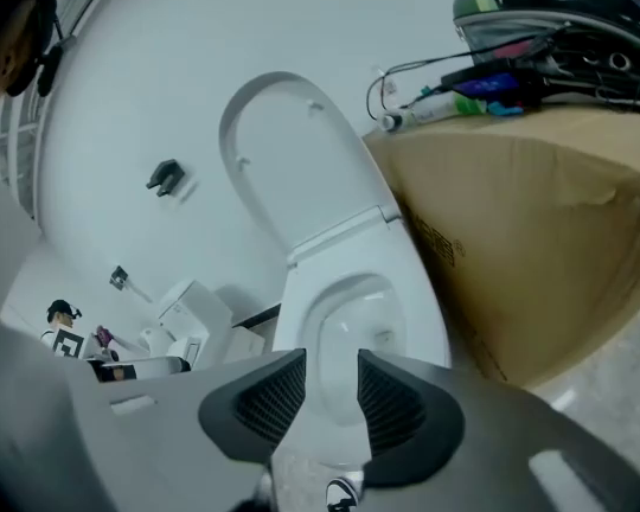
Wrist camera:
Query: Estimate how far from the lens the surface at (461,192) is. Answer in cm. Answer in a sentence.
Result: Relative to the camera, the surface at (461,192) sits at a depth of 18.2 cm.
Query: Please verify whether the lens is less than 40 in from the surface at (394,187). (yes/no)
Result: Yes
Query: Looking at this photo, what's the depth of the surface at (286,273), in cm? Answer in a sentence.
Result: From the viewpoint of this photo, the surface at (286,273) is 102.3 cm away.
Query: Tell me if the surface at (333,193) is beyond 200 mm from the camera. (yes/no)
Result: Yes
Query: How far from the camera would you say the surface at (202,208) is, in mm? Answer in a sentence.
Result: In camera coordinates, the surface at (202,208) has a depth of 810 mm.
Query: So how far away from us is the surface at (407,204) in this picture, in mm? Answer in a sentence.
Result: The surface at (407,204) lies at roughly 422 mm from the camera.
